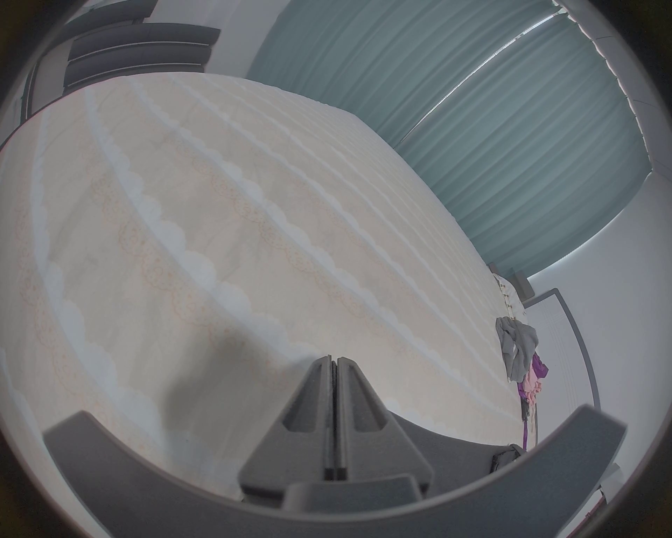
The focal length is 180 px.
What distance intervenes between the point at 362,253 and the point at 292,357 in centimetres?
12.6

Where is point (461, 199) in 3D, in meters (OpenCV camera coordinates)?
(0.979, -0.545, 1.184)

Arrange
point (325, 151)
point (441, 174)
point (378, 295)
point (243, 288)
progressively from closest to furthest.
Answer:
point (243, 288)
point (378, 295)
point (325, 151)
point (441, 174)

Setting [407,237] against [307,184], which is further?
[407,237]

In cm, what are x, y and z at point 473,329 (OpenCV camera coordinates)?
(28.1, 12.2, 30.4)

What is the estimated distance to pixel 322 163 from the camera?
24.3 cm

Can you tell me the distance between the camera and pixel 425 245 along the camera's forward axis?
333 millimetres

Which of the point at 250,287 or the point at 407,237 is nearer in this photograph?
the point at 250,287

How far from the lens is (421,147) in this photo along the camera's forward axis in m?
1.097

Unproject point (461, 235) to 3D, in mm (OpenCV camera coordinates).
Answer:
(651, -178, 815)

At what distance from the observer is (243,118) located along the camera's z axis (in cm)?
19.0

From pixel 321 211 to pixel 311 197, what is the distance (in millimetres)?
19

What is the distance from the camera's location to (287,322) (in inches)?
4.31

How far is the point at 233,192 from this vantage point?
0.129 m

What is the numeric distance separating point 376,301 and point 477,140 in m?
1.514

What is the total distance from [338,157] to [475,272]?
64.8 cm

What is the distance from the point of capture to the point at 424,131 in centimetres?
102.0

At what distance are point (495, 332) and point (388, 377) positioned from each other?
21.73 inches

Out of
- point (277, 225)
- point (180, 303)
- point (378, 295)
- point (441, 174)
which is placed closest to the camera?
point (180, 303)

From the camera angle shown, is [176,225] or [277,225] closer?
[176,225]

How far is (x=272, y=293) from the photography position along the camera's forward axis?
113 mm

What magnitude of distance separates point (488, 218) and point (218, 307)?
173.6 centimetres

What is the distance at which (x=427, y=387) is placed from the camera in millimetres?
153
